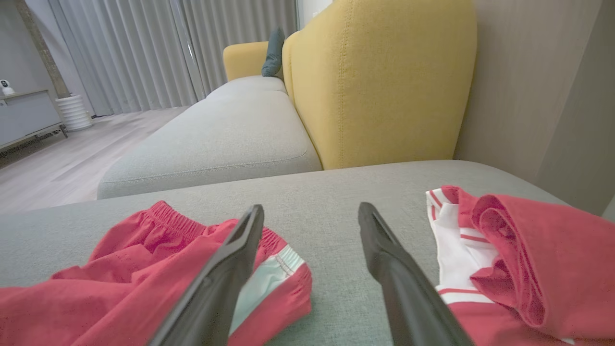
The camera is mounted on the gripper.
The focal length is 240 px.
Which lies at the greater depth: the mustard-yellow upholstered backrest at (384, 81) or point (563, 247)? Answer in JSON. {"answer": "mustard-yellow upholstered backrest at (384, 81)"}
